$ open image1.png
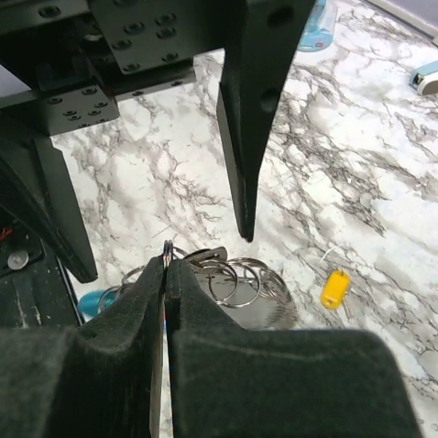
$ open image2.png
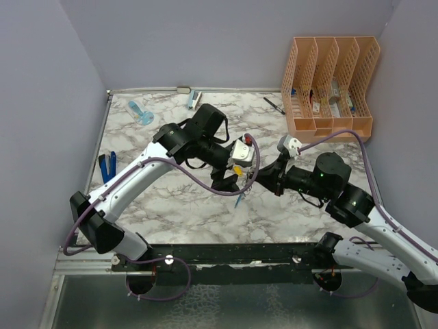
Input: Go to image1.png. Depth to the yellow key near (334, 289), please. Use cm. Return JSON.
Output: {"result_cm": 41.6}
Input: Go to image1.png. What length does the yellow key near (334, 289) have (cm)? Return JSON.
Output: {"result_cm": 5.0}
